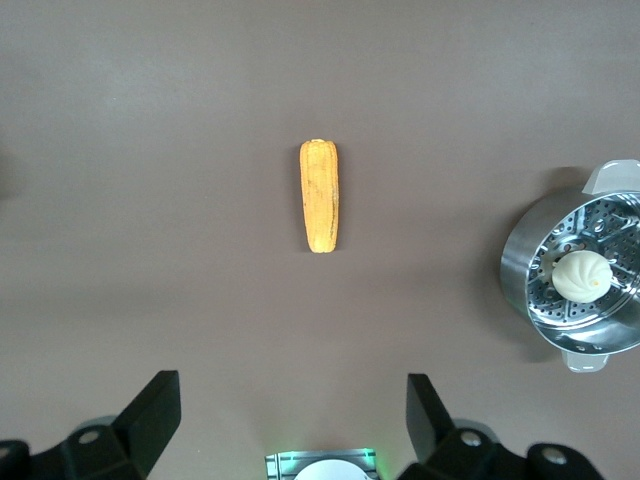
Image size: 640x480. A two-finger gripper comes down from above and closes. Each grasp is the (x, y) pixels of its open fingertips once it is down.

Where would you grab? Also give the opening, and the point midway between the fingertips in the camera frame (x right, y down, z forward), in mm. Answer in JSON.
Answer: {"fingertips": [[558, 297], [603, 254]], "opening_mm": 90, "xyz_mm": [392, 53, 582]}

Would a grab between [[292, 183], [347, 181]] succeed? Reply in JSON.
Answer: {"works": true}

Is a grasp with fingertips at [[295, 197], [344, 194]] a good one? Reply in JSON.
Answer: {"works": true}

